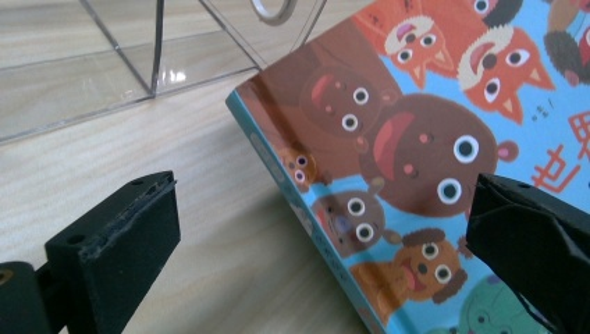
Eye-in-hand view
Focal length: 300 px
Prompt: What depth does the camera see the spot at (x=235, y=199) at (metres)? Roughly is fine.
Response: 0.16 metres.

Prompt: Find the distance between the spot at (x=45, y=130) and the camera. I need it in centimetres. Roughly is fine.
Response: 14 centimetres.

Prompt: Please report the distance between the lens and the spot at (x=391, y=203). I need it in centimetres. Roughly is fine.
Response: 12 centimetres.

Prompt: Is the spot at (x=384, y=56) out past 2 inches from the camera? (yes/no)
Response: Yes.

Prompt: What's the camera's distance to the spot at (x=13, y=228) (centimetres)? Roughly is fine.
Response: 12 centimetres.

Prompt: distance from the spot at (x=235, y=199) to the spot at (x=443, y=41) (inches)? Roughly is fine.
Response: 5 inches.

